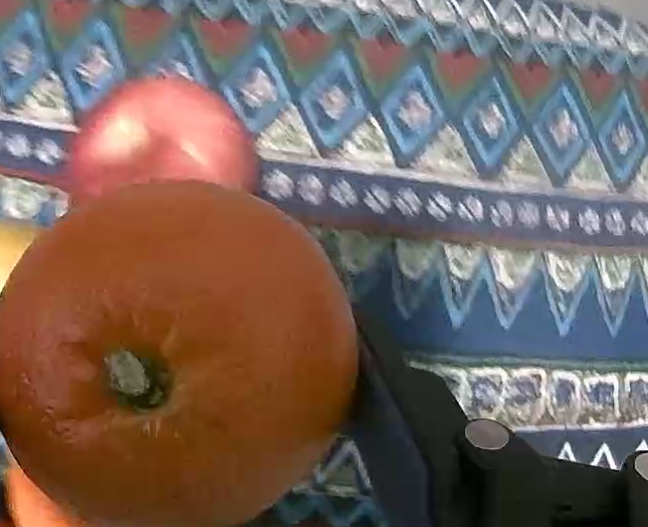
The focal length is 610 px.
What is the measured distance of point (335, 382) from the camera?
0.311ft

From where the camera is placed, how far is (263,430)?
8.6 centimetres

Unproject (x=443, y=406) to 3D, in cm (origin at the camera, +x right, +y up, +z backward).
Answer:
(1.9, -2.2, -9.0)

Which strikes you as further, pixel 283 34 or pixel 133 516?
pixel 283 34

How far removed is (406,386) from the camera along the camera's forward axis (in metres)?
0.09

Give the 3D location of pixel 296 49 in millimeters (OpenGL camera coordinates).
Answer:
(-10, 94, -260)

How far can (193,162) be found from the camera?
0.614ft

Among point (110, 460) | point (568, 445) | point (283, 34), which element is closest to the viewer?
point (110, 460)

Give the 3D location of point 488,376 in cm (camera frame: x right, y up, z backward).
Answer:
(6.9, -4.7, -24.5)

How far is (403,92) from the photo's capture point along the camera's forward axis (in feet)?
0.87

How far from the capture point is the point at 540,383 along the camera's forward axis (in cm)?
24.5

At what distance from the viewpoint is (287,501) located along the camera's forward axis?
0.23m

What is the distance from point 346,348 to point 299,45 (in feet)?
0.64

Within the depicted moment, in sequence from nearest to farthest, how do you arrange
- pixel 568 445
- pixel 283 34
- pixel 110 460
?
pixel 110 460 < pixel 568 445 < pixel 283 34

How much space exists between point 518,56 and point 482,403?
154mm

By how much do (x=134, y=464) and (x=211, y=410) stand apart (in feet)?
0.04

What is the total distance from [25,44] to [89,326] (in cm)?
21.5

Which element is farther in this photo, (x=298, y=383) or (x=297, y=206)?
(x=297, y=206)

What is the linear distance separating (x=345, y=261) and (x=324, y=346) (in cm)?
16.0

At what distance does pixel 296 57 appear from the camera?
26.0 cm

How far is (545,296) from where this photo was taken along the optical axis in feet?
0.84

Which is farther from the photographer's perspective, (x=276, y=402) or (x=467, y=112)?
(x=467, y=112)

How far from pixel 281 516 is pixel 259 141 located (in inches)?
6.06
